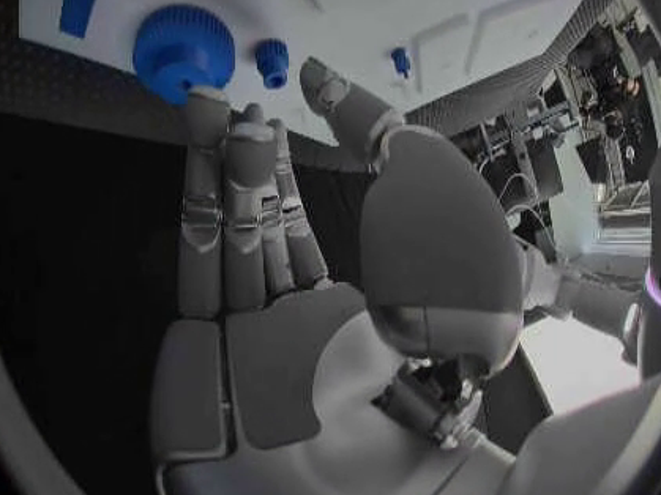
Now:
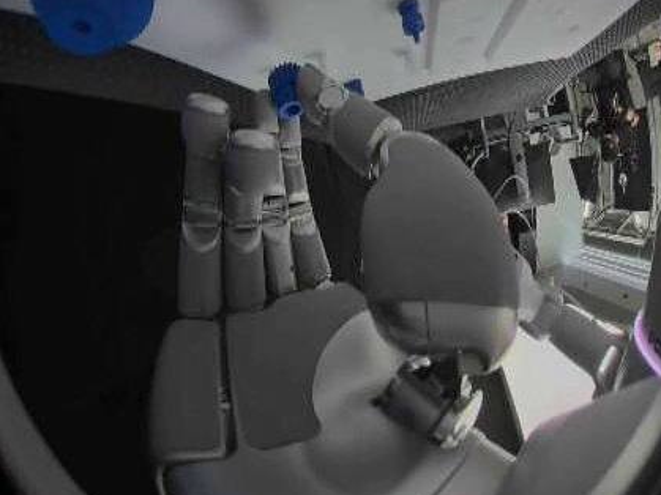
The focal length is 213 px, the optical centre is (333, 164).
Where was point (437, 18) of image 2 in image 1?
[420, 56]
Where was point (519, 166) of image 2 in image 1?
[524, 164]
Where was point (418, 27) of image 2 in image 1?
[406, 67]
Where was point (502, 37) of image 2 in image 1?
[474, 56]
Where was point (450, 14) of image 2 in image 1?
[428, 53]
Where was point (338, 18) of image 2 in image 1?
[349, 69]
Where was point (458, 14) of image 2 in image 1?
[434, 51]
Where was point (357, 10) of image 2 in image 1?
[362, 62]
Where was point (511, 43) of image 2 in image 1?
[485, 58]
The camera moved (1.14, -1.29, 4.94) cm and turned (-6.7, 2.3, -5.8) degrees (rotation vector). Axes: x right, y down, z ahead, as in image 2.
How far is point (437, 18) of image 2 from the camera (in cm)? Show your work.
In image 1: (420, 56)
Lens distortion: too large to triangulate
Estimated depth: about 11.4 cm
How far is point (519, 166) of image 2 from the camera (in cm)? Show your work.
In image 1: (524, 164)
Lens distortion: too large to triangulate
Estimated depth: about 92.3 cm
